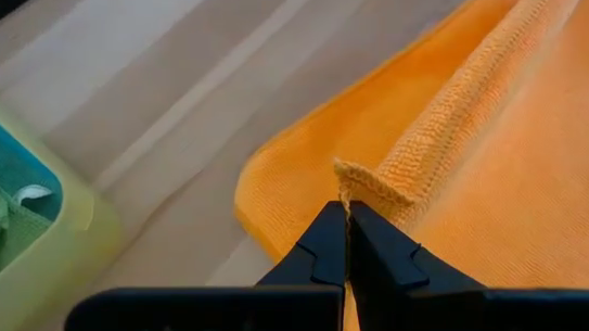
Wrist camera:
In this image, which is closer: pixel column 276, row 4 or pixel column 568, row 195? pixel column 568, row 195
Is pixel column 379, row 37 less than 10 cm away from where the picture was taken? No.
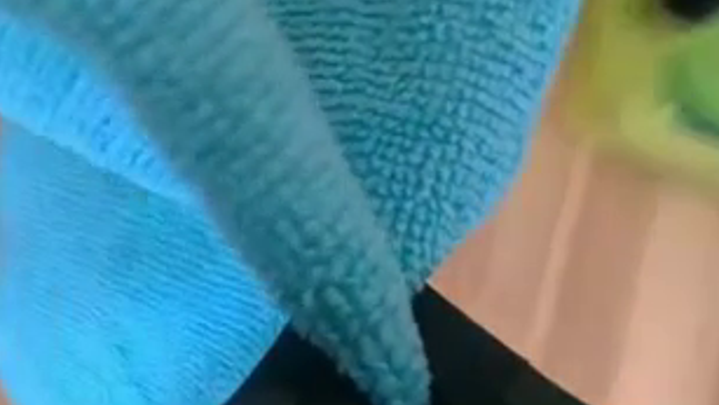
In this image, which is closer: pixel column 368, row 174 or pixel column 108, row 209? pixel column 368, row 174
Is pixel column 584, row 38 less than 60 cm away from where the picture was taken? Yes.
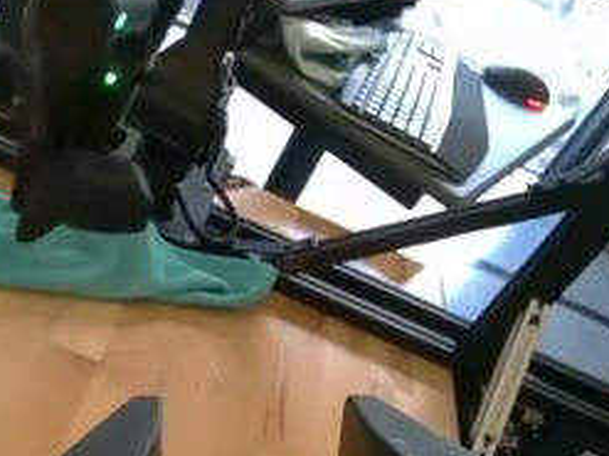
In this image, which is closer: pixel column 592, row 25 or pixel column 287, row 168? pixel column 287, row 168
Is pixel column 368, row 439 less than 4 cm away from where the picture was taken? No.
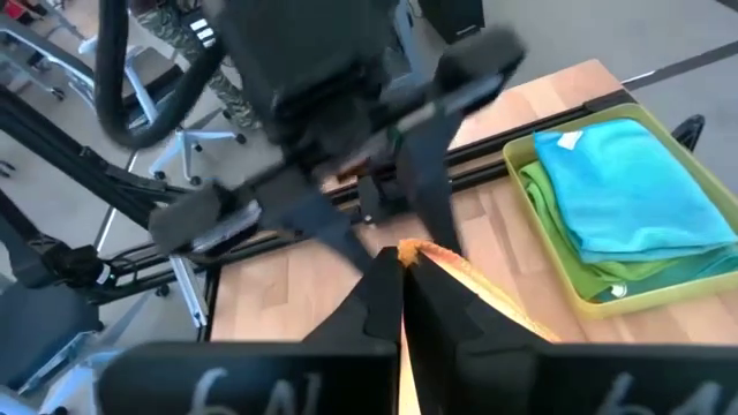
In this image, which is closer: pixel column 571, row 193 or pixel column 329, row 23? pixel column 329, row 23
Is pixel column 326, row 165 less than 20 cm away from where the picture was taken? Yes.
